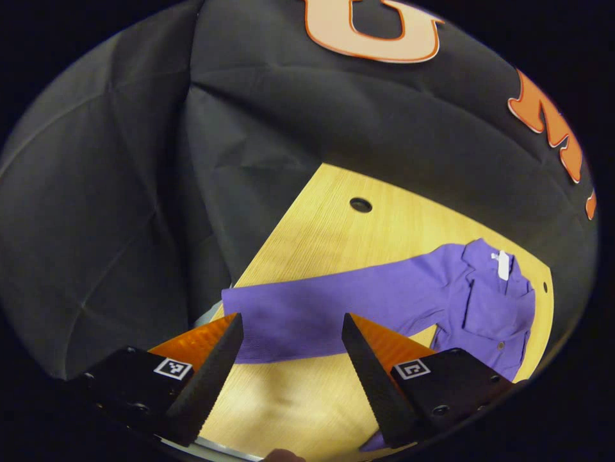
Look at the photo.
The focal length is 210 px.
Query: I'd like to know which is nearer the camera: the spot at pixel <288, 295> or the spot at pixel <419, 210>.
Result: the spot at pixel <288, 295>
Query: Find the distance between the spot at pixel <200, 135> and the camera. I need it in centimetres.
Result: ~50.5 cm
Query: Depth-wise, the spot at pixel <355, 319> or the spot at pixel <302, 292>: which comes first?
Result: the spot at pixel <355, 319>
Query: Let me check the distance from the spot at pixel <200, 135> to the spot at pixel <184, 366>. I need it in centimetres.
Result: ~66.2 cm
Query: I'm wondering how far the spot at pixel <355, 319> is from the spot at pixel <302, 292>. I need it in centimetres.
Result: ~15.8 cm
